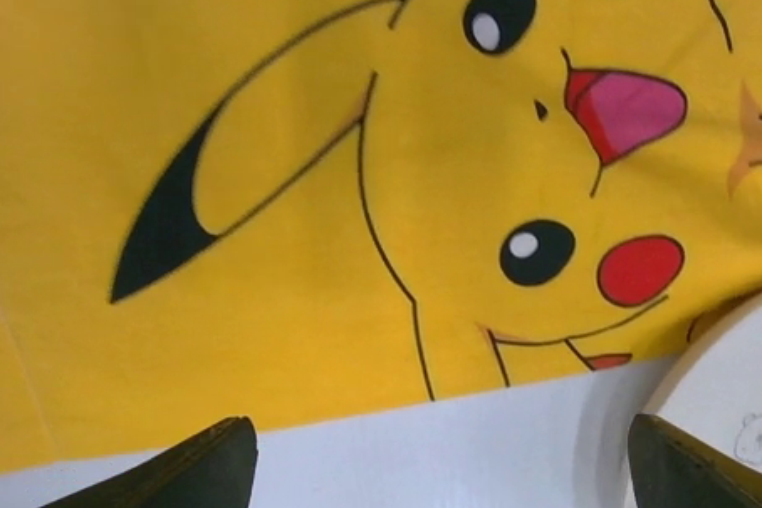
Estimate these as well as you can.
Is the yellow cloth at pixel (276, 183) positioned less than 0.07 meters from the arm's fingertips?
no

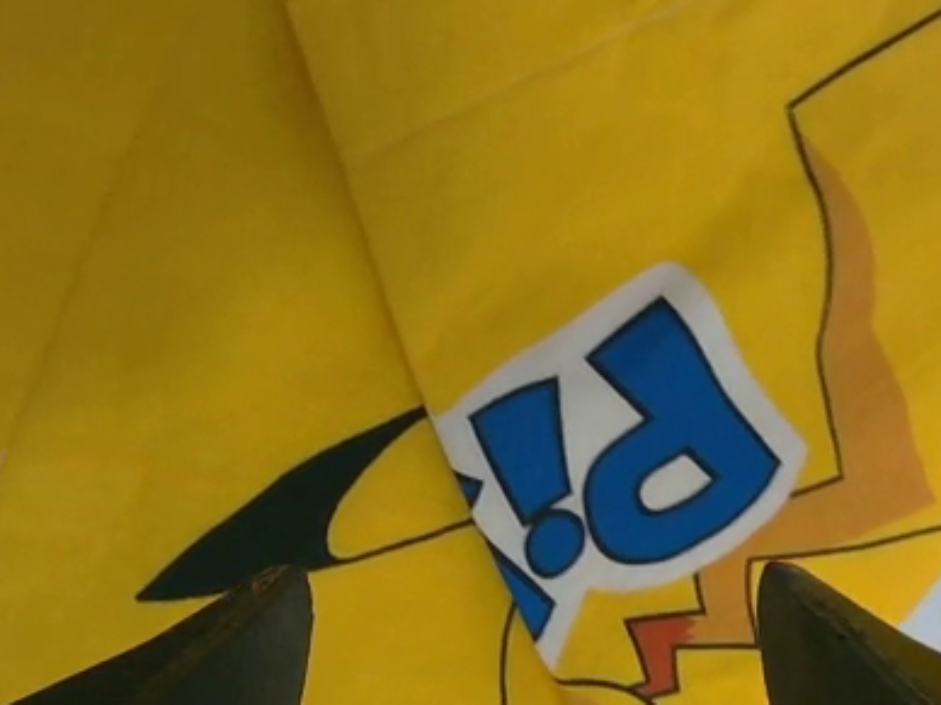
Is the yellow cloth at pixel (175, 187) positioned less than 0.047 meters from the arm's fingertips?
no

